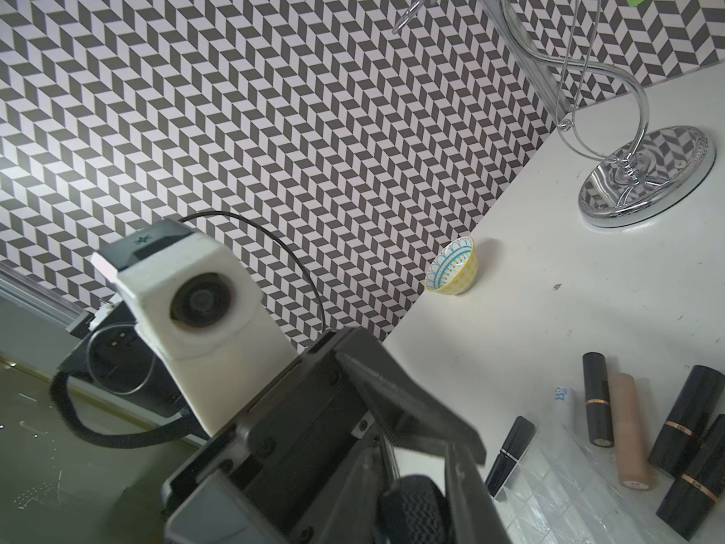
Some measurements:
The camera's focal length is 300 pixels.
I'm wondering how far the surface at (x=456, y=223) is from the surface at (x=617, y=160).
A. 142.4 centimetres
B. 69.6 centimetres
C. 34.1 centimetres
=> C.
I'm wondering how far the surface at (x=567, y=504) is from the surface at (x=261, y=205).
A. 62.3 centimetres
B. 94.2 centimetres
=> A.
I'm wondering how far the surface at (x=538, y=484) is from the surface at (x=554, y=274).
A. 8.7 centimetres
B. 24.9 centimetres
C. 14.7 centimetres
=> B.
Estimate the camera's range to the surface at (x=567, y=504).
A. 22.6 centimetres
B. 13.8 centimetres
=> A.
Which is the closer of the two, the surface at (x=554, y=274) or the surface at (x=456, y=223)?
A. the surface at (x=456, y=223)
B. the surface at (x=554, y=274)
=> B.
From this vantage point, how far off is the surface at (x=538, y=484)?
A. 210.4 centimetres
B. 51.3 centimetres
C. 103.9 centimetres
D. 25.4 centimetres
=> D.
